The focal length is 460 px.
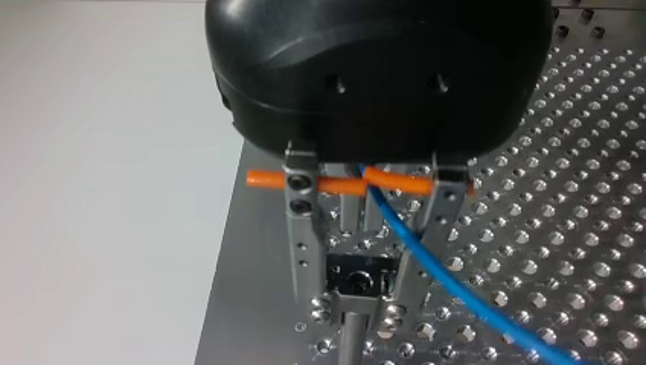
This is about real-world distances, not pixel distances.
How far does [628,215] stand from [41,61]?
17.48 inches

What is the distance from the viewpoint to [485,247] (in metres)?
0.263

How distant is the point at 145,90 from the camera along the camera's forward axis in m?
0.356

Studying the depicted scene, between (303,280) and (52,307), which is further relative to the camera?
(52,307)

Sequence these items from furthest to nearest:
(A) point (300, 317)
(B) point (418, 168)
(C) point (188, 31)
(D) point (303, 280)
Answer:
1. (C) point (188, 31)
2. (B) point (418, 168)
3. (A) point (300, 317)
4. (D) point (303, 280)

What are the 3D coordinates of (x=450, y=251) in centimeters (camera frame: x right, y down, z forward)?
(6.9, 3.1, 26.2)

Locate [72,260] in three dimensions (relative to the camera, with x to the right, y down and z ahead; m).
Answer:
(-0.143, 0.036, 0.259)

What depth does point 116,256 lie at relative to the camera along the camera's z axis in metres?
0.261

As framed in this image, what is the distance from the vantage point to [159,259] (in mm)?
260

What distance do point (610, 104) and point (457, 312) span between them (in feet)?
0.712

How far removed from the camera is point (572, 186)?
296 millimetres

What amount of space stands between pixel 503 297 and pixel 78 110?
0.314 m

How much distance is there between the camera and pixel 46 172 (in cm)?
30.1

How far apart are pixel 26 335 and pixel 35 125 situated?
0.166 meters

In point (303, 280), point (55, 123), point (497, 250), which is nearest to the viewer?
point (303, 280)

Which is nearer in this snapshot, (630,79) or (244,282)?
(244,282)

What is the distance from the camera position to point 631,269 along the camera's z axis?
0.842 feet

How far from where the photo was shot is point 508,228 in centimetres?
27.1

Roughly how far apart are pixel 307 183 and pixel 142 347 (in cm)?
18.8

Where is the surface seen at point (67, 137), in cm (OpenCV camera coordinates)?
(-18.0, -4.1, 32.2)

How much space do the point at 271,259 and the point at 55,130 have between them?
193mm

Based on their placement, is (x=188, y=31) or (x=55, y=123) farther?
(x=188, y=31)

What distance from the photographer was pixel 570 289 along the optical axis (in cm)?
24.7
